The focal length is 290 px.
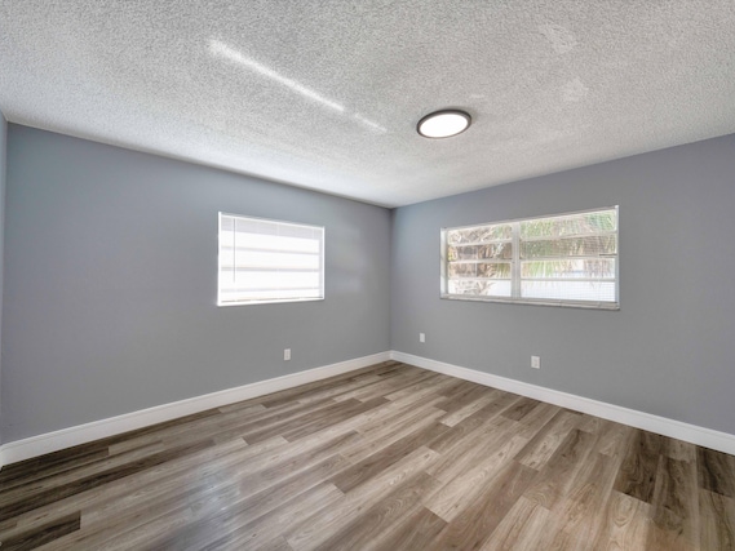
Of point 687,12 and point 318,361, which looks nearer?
point 687,12

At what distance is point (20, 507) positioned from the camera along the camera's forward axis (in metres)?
1.52

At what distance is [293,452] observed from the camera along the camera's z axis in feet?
7.02

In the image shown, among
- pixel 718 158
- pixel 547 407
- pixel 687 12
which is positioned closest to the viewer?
pixel 687 12

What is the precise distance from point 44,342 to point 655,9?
3.98m

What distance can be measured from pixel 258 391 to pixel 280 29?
313 centimetres

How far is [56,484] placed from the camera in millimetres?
1715

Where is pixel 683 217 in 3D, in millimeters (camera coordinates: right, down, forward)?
(2593, -478, 2520)

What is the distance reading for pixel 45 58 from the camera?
140 cm

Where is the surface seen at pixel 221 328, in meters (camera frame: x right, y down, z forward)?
(-1.51, 0.55, 2.89)

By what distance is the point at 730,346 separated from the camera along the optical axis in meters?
2.34

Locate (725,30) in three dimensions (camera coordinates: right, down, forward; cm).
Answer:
(158, -109, 137)

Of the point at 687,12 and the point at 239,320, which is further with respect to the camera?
the point at 239,320

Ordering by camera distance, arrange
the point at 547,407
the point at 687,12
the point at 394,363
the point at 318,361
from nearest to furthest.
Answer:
the point at 687,12, the point at 547,407, the point at 318,361, the point at 394,363

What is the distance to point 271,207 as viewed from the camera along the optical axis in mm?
3286

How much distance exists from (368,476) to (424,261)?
2.93 meters

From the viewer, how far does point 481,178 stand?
3.32 meters

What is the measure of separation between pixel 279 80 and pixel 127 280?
81.5 inches

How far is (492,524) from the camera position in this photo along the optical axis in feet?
5.19

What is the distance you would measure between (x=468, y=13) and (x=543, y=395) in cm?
340

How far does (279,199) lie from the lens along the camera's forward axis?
132 inches

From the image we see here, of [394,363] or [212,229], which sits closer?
[212,229]

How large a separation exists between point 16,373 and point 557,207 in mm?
4848
